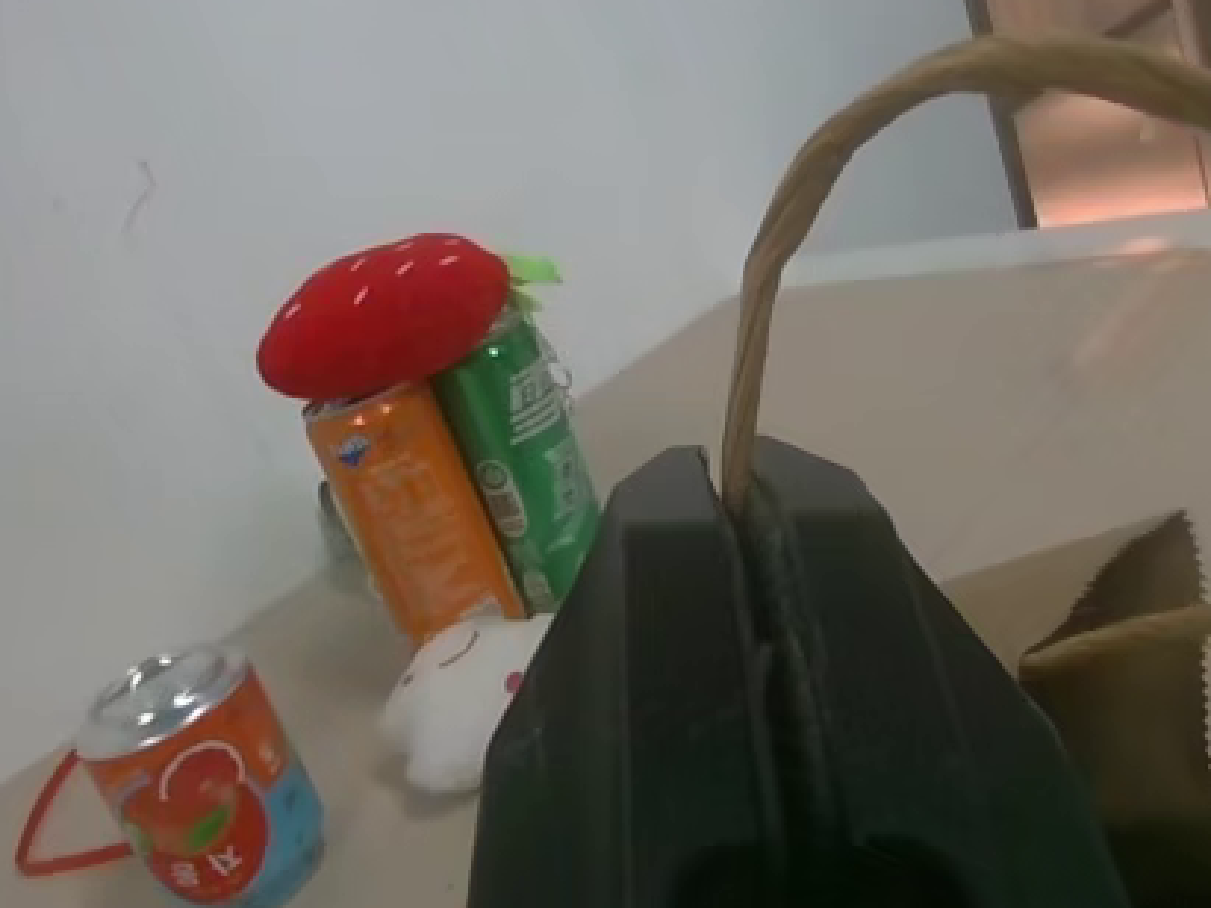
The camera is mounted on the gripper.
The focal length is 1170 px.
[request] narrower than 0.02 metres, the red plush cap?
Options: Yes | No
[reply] No
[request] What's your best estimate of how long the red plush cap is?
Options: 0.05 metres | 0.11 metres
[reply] 0.11 metres
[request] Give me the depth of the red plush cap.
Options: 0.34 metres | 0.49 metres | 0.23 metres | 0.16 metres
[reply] 0.49 metres
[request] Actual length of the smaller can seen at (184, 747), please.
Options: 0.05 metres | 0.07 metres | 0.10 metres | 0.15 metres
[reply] 0.10 metres
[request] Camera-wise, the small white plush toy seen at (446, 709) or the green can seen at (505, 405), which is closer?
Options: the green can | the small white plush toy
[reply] the small white plush toy
